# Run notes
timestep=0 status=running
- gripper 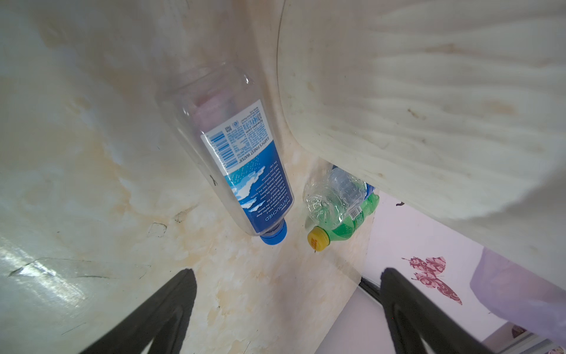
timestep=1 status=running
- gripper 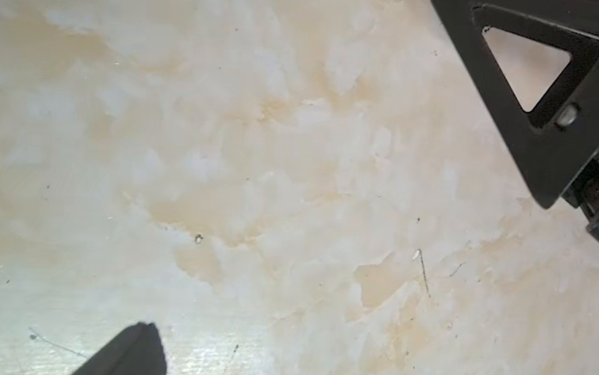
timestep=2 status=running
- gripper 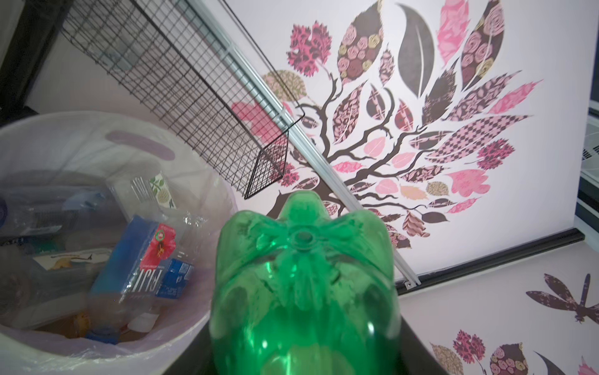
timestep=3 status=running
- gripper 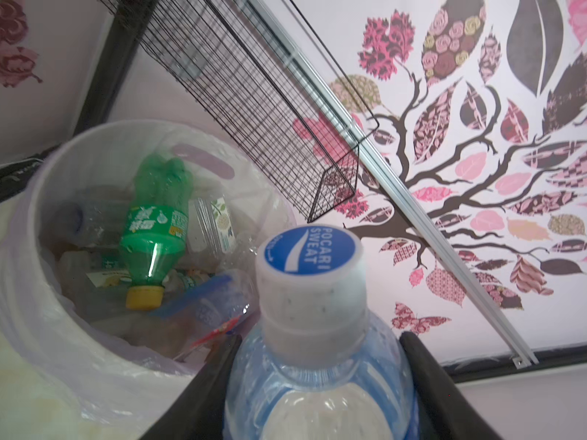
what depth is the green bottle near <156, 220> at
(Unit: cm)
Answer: 28 centimetres
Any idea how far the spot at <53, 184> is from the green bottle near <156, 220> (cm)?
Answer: 8 centimetres
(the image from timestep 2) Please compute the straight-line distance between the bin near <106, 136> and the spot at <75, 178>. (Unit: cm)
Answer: 9 centimetres
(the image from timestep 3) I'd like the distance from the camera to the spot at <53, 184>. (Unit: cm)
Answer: 21 centimetres
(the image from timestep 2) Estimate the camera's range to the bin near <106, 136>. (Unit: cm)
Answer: 28 centimetres
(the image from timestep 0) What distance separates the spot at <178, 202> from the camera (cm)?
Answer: 16 centimetres
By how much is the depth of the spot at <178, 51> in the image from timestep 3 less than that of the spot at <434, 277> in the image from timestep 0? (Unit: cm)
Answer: 23 centimetres
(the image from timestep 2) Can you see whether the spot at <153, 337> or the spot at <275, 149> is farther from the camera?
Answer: the spot at <275, 149>
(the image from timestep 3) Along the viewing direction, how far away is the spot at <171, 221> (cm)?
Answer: 29 centimetres
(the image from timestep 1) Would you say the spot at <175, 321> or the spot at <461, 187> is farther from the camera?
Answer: the spot at <461, 187>
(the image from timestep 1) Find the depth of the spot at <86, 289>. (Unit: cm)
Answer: 23 centimetres
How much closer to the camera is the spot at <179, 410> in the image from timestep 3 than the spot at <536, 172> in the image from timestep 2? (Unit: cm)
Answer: 49 centimetres
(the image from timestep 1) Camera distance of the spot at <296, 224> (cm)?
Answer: 28 centimetres
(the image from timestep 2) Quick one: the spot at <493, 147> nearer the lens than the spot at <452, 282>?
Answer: yes
